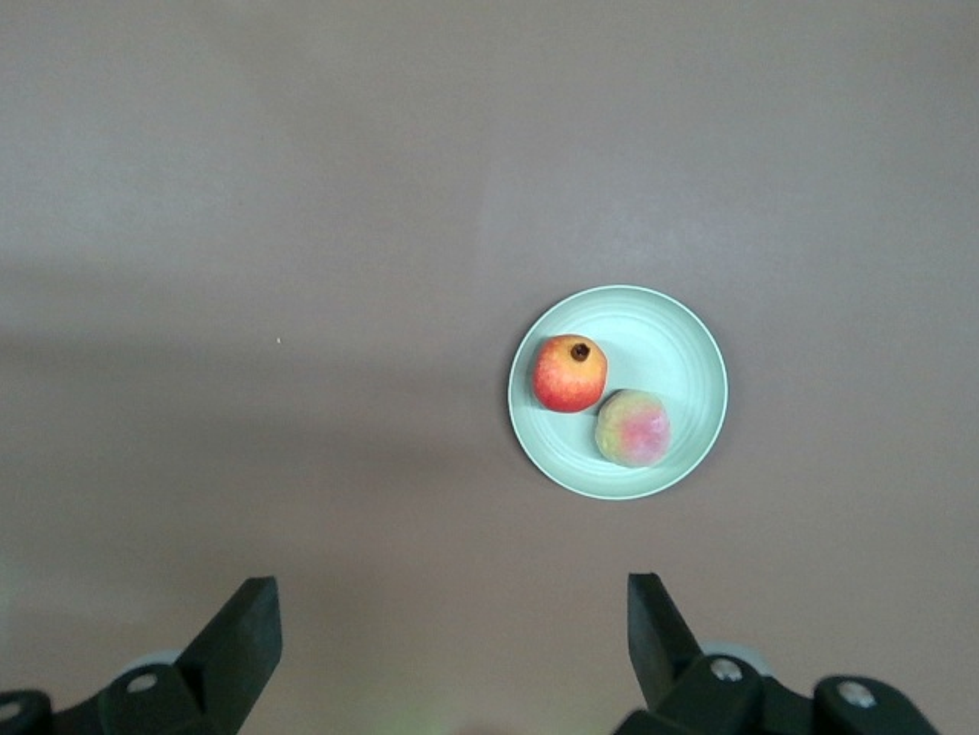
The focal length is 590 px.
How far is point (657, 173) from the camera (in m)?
0.607
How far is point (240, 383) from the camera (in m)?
0.658
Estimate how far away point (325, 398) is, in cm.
65.5
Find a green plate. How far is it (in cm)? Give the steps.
Position in the image: (661, 351)
Edges: (508, 392), (727, 392)
Size in pixels = 727 - 508 = 219 px
Actual size ≈ 22.7 cm
Depth = focal length · actual size / size in pixels = 590 · 22.7 / 219 = 61.2 cm
